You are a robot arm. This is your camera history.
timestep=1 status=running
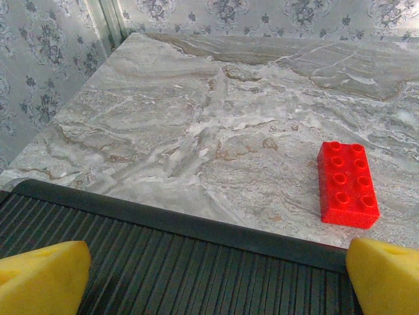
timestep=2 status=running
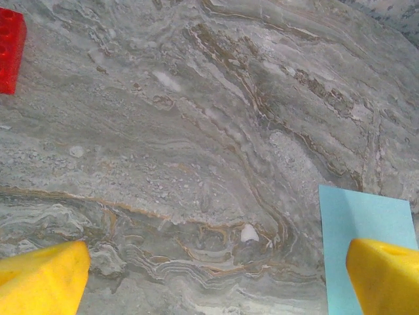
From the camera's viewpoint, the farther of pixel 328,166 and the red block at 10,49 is pixel 328,166.
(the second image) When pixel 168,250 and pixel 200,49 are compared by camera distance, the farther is pixel 200,49.
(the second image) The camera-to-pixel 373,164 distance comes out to 387 mm.
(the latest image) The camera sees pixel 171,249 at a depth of 226 mm.
